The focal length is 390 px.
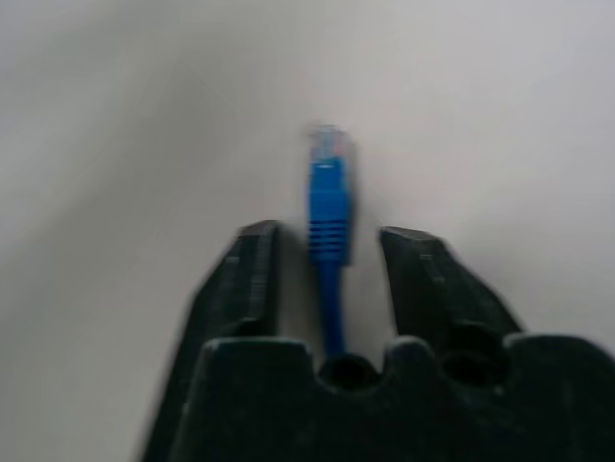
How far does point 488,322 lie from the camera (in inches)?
2.62

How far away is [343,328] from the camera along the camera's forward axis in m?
0.101

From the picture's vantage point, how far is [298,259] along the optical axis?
0.104 meters

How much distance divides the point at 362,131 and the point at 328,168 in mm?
18

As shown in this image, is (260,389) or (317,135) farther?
(317,135)

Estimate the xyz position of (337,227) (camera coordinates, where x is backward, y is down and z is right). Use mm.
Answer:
(-104, -1, 8)

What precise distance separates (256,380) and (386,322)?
50 mm

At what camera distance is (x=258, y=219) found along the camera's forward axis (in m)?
0.107

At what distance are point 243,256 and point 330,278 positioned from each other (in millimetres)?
28

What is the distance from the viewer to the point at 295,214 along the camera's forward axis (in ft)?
0.350

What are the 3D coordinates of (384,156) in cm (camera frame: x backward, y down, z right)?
(-11.3, -2.1, 2.2)

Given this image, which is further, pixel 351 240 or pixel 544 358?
pixel 351 240

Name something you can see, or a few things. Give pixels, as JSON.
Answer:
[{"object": "blue cable", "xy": [327, 203]}]

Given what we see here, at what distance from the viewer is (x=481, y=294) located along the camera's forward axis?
0.071 meters

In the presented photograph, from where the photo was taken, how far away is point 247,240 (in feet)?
0.307

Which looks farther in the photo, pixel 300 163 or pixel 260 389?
pixel 300 163

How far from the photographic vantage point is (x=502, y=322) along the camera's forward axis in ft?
0.218
